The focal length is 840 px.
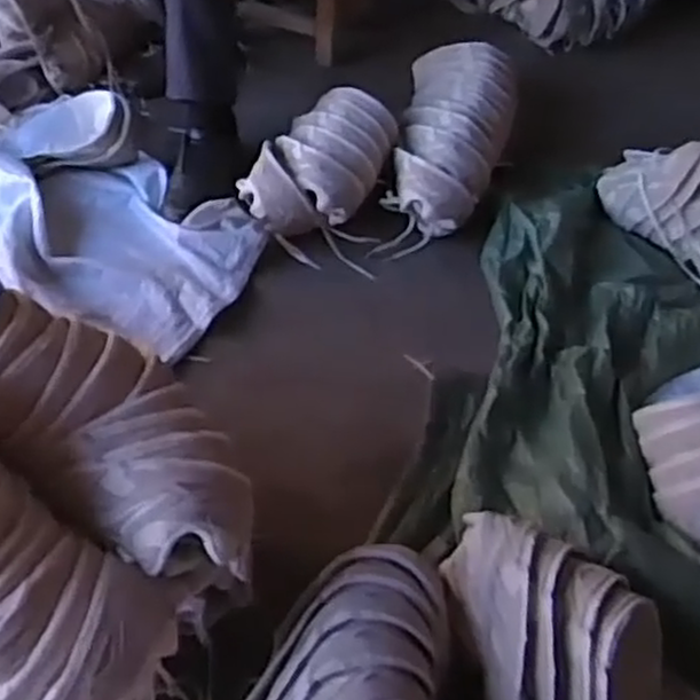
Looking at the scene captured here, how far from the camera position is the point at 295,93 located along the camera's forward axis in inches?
76.25

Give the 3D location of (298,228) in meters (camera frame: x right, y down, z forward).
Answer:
(-0.089, -0.213, 1.439)

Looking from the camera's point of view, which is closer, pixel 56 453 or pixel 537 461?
pixel 56 453

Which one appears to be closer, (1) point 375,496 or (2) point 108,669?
(2) point 108,669

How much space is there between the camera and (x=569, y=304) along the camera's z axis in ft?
4.56

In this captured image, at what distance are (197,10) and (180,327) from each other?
580mm

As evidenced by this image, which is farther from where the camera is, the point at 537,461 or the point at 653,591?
the point at 537,461

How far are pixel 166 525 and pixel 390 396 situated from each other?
20.35 inches

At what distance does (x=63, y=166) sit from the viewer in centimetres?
152.3

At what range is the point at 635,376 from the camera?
1.30 metres

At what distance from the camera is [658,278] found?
1448 millimetres

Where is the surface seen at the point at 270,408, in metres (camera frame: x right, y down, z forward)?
(-0.114, 0.079, 1.225)

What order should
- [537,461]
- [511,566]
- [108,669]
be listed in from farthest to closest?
[537,461], [511,566], [108,669]

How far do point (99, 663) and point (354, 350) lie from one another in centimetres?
65.6

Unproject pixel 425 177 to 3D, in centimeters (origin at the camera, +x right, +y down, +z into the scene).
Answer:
(12.8, -29.6, 140.8)

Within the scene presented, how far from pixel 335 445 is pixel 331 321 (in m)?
0.21

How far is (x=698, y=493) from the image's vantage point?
42.46 inches

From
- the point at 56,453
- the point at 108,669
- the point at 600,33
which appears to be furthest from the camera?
the point at 600,33

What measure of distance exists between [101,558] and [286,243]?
0.79 meters

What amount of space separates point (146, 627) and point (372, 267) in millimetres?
817

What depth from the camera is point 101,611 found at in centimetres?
71.4

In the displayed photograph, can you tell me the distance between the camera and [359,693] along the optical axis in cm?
75.2

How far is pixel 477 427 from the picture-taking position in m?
1.16
